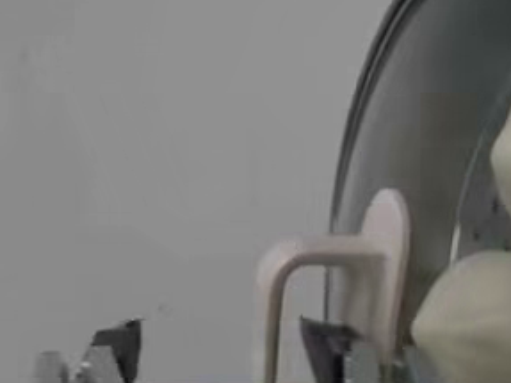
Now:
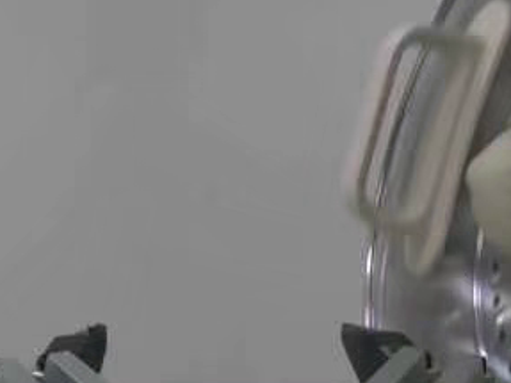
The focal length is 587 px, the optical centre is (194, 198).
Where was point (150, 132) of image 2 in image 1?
[84, 250]
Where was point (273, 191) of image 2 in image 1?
[229, 284]
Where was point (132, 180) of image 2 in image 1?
[76, 305]
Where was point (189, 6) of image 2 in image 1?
[97, 106]
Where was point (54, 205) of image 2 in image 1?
out of view
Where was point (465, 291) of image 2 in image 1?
out of view
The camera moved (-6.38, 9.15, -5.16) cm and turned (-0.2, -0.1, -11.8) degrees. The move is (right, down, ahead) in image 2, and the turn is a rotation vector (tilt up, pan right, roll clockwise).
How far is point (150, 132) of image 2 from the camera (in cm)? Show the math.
Same point in image 1: (84, 250)
Lens distortion: small
Without the rotation = (84, 250) rotated by (0.2, 0.1, 11.8) degrees = (77, 224)
Parallax in y = 224 - 132 = 92 px
Pixels from centre = 224 - 198 = 26 px
Depth = (focal length * move down - pixels from centre * move ahead) / parallax = (587 * 9.15 - 26 * (-5.16)) / 92 = (5371.05 - (-134.16)) / 92 = 5505.21 / 92 = 59.8 cm
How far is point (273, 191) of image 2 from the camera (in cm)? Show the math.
Same point in image 1: (229, 284)
Lens distortion: small
Without the rotation = (229, 284) rotated by (0.2, 0.1, 11.8) degrees = (212, 287)
Parallax in y = 287 - 191 = 96 px
Pixels from centre = 287 - 198 = 89 px
Depth = (focal length * move down - pixels from centre * move ahead) / parallax = (587 * 9.15 - 89 * (-5.16)) / 96 = (5371.05 - (-459.24)) / 96 = 5830.29 / 96 = 60.7 cm
